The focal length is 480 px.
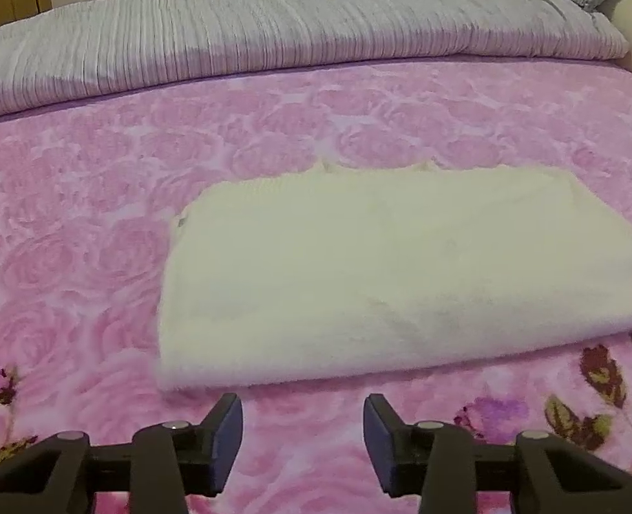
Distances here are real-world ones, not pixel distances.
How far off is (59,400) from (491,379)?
32.3 cm

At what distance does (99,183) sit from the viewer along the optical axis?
1.942ft

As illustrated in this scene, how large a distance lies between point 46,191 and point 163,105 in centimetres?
29.8

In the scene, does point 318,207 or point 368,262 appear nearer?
point 368,262

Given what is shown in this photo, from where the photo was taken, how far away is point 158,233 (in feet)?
1.639

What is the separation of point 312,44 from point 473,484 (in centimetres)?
96.5

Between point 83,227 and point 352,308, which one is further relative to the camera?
point 83,227

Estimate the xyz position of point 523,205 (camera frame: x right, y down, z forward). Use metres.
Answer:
(0.211, -0.054, 0.460)

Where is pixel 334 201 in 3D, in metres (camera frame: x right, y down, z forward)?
(0.017, -0.052, 0.452)

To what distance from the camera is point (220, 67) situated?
0.888m

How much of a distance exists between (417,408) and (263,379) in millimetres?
108

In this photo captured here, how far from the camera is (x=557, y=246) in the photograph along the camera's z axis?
0.406 metres

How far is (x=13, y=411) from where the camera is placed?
0.990 ft

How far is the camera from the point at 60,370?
1.115 ft

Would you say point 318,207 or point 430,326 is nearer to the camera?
point 430,326

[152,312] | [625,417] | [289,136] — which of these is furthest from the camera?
[289,136]

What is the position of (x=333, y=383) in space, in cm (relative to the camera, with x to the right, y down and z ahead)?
(1.2, 8.8, 33.1)

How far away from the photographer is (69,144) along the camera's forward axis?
0.698 meters

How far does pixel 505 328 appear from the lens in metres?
0.347

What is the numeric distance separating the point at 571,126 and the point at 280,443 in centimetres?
75.6

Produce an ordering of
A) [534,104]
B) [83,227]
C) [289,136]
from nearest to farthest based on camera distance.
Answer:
1. [83,227]
2. [289,136]
3. [534,104]

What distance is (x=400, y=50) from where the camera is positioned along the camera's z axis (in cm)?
97.2

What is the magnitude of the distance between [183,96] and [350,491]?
761 millimetres
